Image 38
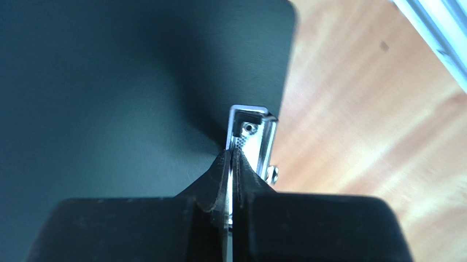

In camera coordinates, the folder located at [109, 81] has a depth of one hundred twenty-seven millimetres.
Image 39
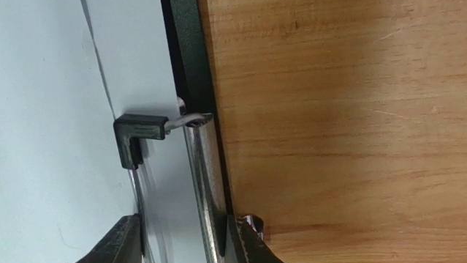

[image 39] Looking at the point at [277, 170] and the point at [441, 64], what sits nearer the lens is the point at [441, 64].
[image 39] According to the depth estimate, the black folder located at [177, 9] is one hundred twenty-two millimetres from the camera.
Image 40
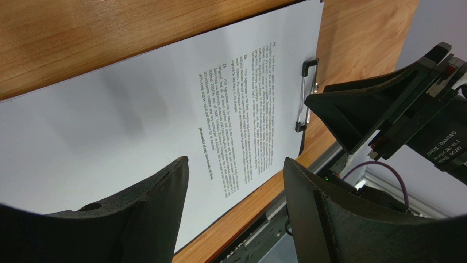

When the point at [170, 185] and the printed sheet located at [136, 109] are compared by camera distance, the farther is the printed sheet located at [136, 109].
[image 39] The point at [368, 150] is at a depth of one hundred thirty-three millimetres.
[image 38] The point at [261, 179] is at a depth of ninety-eight millimetres.
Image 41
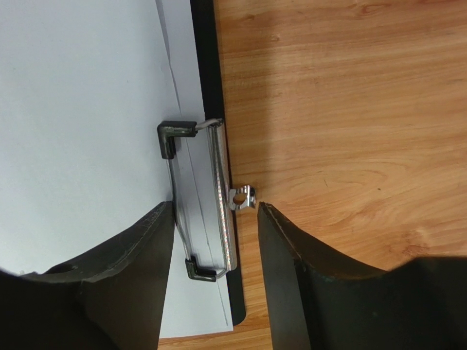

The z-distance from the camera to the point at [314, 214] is one hundred seventy-two millimetres.
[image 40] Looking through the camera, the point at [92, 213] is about sixty-one millimetres away.
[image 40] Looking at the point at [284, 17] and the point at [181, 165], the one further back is the point at [284, 17].
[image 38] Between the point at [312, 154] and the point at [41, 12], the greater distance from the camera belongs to the point at [312, 154].
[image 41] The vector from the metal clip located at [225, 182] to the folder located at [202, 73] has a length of fifty millimetres.
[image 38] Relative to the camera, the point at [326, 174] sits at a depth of one hundred seventy millimetres.
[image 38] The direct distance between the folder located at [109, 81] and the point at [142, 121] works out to twenty-seven millimetres.
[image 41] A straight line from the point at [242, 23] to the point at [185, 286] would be one hundred forty-seven millimetres long.
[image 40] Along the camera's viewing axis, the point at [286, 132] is three hundred three millimetres out.
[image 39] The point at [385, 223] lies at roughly one hundred forty-three millimetres from the camera.
